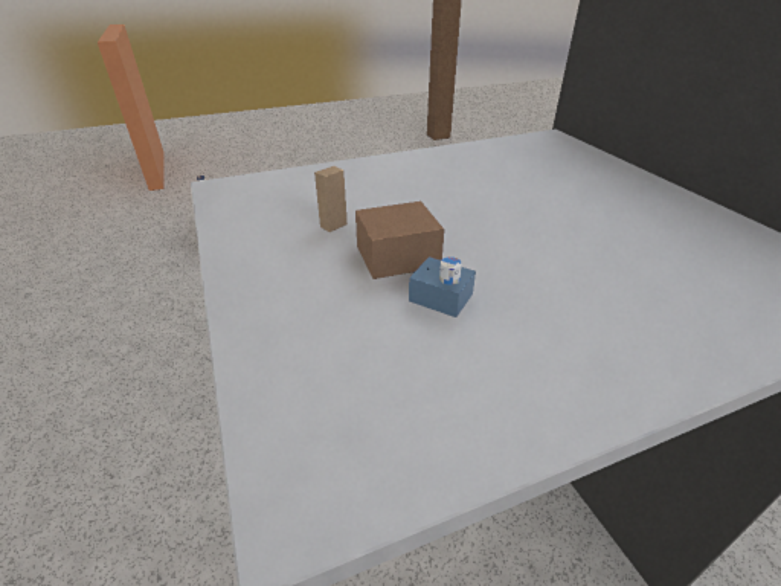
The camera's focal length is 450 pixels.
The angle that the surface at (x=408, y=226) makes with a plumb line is 89 degrees.
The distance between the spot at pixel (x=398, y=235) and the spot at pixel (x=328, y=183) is 15.4 cm.
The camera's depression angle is 37 degrees.
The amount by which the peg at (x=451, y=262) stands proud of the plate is 2.3 cm.
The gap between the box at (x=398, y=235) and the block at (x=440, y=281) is 2.1 cm.
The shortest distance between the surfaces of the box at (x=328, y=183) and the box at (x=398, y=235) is 6.1 cm.
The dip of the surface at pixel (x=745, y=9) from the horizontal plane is 90 degrees.
